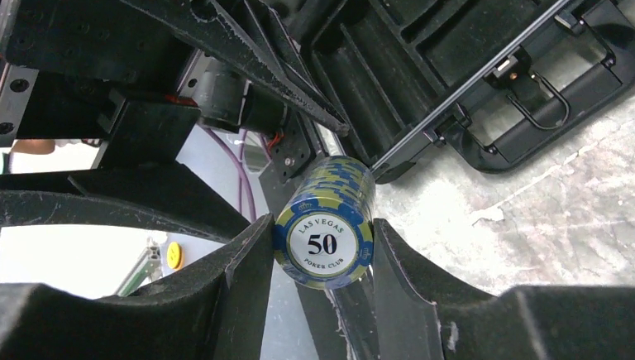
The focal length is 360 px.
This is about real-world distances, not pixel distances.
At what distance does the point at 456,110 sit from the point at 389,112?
0.309 ft

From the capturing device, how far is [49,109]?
0.538 ft

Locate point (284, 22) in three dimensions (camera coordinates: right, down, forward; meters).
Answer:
(-0.040, -0.195, 0.446)

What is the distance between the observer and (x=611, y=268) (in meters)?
0.23

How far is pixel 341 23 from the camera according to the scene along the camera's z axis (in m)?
0.42

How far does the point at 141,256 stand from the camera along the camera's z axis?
2.680ft

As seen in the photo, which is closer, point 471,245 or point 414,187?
point 471,245

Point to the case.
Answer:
[476, 64]

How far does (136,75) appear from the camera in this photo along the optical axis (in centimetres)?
16.7

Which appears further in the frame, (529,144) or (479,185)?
(479,185)

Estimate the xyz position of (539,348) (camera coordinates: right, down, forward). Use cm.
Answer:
(2.0, 1.5, 3.1)

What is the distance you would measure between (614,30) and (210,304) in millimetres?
289

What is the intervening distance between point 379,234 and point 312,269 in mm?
35

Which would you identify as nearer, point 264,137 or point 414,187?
point 414,187

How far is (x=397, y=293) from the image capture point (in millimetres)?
83

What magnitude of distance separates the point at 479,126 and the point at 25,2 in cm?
29.0

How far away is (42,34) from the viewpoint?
0.13m

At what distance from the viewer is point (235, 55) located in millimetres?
145
